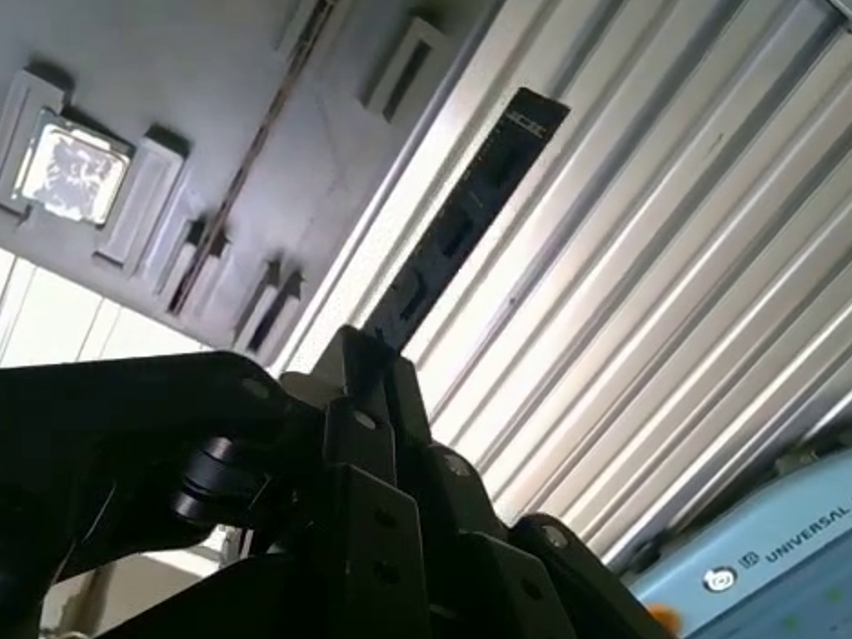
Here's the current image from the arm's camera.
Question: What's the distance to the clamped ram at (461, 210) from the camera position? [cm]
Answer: ~13.8 centimeters.

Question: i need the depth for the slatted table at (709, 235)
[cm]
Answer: ~31.3 centimeters.

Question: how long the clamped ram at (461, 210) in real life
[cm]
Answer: ~5.6 centimeters.

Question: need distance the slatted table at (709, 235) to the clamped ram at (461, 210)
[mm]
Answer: ~225 millimeters.

